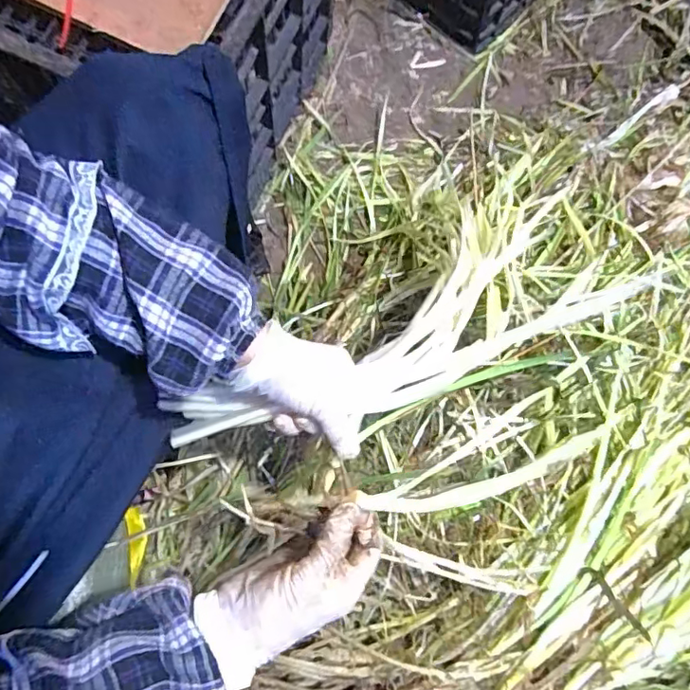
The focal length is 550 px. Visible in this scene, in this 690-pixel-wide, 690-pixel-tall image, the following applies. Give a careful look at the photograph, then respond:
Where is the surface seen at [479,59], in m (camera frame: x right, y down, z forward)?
(0.204, -0.434, 0.836)

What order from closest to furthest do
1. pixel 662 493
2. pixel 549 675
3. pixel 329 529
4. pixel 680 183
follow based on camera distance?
1. pixel 329 529
2. pixel 549 675
3. pixel 662 493
4. pixel 680 183

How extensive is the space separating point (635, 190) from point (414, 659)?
559 mm

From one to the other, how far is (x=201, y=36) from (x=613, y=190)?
48.3 cm

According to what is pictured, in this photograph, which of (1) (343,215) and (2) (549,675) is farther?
(1) (343,215)

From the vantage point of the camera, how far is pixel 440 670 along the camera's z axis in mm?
500

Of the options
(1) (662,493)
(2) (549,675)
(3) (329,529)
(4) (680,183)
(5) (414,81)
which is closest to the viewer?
(3) (329,529)

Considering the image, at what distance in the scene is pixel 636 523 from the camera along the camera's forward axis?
0.546m

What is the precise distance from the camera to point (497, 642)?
0.500m

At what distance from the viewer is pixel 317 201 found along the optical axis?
76.9 centimetres

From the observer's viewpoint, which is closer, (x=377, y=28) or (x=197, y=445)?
(x=197, y=445)

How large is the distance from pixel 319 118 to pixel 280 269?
0.234 metres

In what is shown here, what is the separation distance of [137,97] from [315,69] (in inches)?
19.86

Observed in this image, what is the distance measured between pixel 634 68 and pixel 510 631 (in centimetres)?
79.5

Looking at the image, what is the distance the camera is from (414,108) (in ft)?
2.677

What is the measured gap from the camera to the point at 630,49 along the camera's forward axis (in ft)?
2.742

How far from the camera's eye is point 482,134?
0.789 meters

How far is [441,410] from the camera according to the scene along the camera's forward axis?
0.570m

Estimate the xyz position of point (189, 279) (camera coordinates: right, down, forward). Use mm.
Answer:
(-100, -42, 352)

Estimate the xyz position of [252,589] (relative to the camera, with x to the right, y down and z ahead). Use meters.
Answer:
(-0.061, 0.160, 0.362)

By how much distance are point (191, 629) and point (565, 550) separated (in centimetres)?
34.5

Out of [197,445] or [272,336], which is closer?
[272,336]

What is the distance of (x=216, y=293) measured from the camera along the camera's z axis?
0.358m
